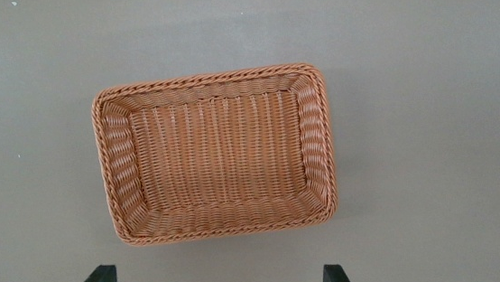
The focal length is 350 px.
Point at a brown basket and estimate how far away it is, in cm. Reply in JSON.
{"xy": [210, 155], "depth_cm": 56.7}
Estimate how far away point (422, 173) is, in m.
0.586
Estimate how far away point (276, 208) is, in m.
0.555
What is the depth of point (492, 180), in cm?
58.9
